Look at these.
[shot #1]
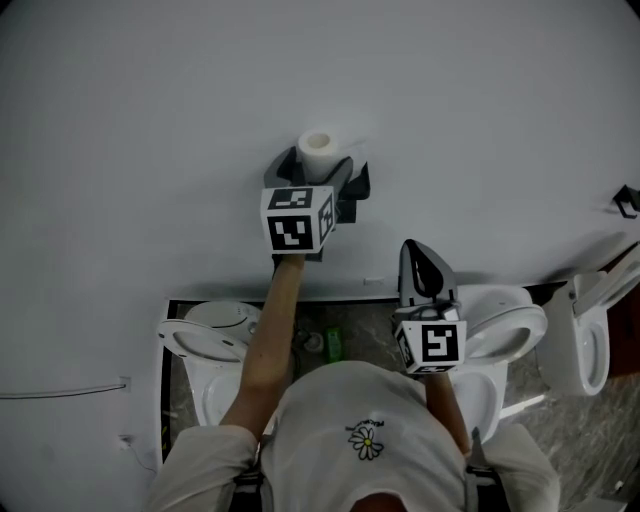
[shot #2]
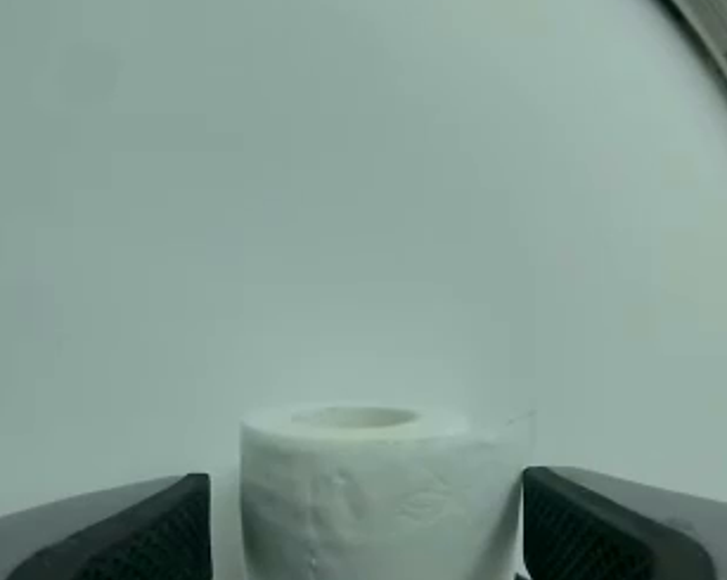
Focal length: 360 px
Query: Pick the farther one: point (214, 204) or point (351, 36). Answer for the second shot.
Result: point (351, 36)
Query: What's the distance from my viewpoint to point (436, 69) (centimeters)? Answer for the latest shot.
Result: 17.9 cm
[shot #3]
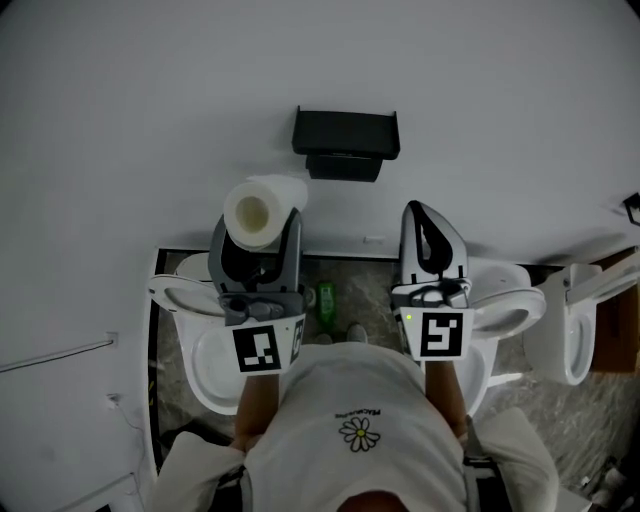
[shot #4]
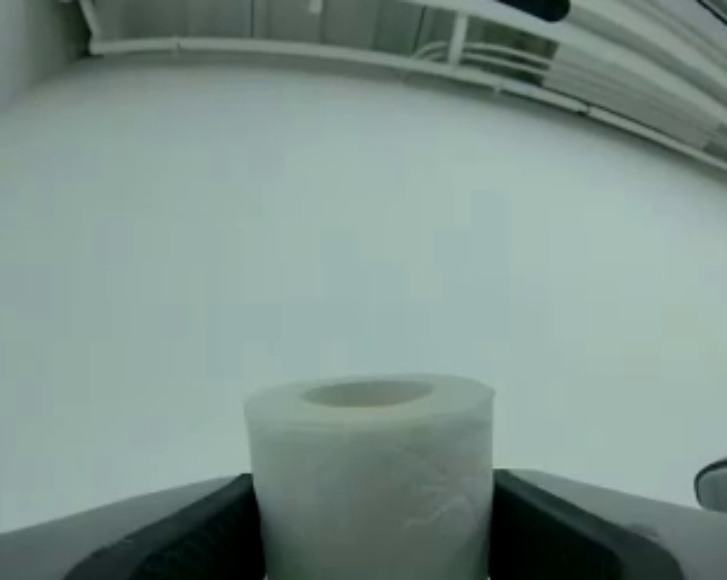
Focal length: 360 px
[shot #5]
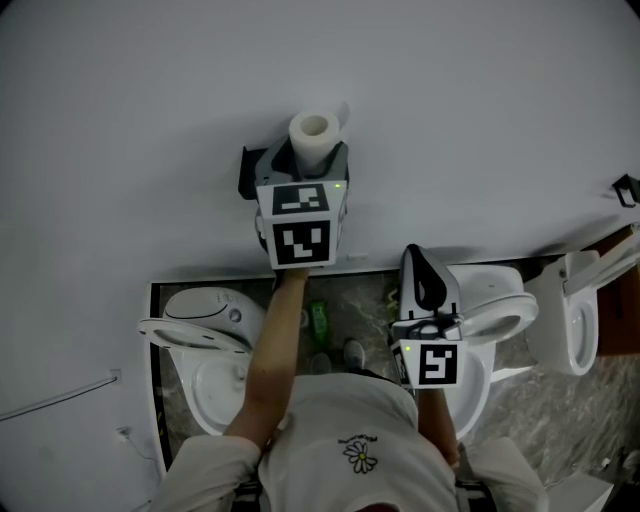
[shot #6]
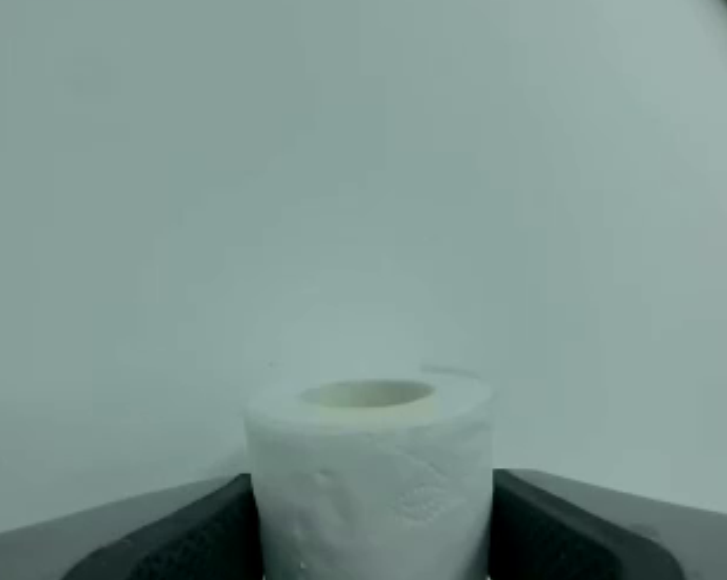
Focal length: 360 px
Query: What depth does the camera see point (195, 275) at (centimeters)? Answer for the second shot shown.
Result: 11.3 cm
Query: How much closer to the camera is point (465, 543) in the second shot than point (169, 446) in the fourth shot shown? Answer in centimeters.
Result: 21.5 cm
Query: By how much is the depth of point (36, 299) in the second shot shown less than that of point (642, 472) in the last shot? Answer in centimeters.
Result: 7.7 cm
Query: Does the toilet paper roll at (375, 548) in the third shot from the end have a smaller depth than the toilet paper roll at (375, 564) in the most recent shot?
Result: no
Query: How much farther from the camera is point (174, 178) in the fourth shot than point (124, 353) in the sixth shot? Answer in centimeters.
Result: 43.7 cm
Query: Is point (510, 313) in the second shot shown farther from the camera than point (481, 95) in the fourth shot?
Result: no
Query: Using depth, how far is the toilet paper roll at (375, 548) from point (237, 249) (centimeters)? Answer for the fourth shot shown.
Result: 41.8 cm
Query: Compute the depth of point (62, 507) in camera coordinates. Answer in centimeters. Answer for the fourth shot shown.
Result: 22.1 cm
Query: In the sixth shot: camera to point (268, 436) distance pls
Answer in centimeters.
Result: 6.7 cm
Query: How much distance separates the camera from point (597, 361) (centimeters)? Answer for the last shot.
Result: 15.6 cm
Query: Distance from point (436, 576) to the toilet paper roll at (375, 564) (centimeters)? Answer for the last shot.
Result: 1.4 cm
